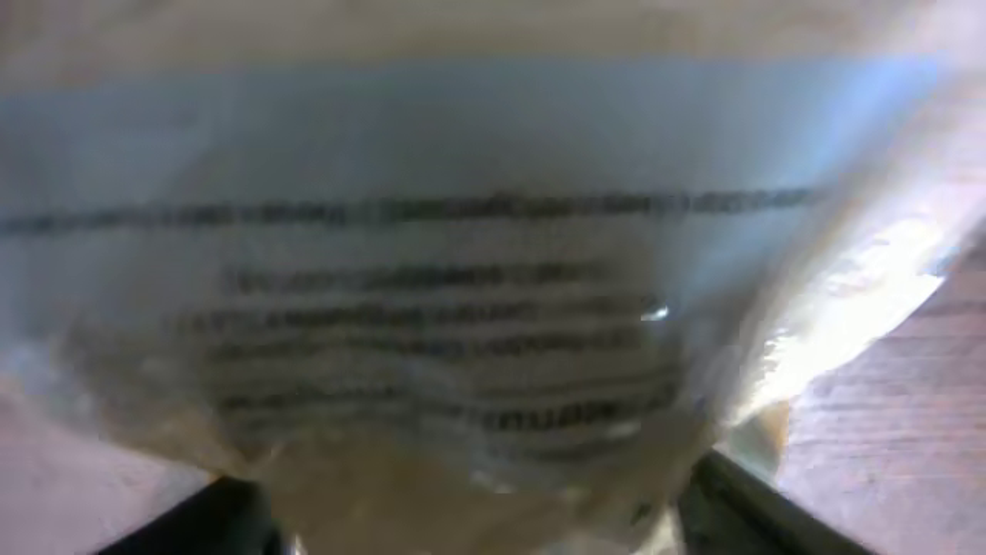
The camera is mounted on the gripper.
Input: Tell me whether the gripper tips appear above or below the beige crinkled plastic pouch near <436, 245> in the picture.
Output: The gripper tips appear below the beige crinkled plastic pouch near <436, 245> in the picture.
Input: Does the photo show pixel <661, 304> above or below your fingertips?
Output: Pixel <661, 304> appears above the fingertips in the photo.
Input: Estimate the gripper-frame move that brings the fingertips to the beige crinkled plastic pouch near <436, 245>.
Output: In the tool frame, the beige crinkled plastic pouch near <436, 245> is offset from the fingertips by 0.8 cm left, 4.4 cm up and 0.1 cm back.
